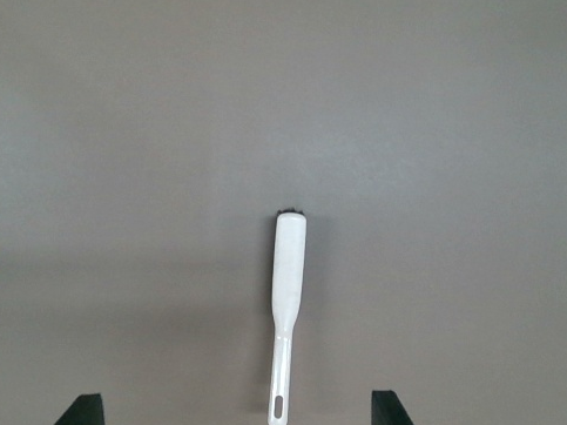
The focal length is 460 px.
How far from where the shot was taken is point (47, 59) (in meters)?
0.616

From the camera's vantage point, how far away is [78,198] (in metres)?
0.624

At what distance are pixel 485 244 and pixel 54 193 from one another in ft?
1.985

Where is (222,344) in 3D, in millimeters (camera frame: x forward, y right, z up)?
(636, -87, -188)

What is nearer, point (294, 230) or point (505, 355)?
point (294, 230)

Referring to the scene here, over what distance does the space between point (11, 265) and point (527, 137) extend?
742mm

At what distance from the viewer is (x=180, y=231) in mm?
629

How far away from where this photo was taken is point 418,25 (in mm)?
625

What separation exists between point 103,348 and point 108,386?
5.8 centimetres

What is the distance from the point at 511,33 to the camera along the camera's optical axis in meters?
0.629

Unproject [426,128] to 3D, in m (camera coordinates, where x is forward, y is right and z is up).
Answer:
(0.631, 0.195, 0.114)

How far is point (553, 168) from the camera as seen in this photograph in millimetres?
636

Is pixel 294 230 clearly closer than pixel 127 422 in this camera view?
Yes

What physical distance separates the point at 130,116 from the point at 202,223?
17.6 cm

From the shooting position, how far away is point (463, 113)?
2.070 feet

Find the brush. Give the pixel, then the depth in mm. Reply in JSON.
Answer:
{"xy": [288, 291], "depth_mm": 599}

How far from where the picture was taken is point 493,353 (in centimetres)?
64.5
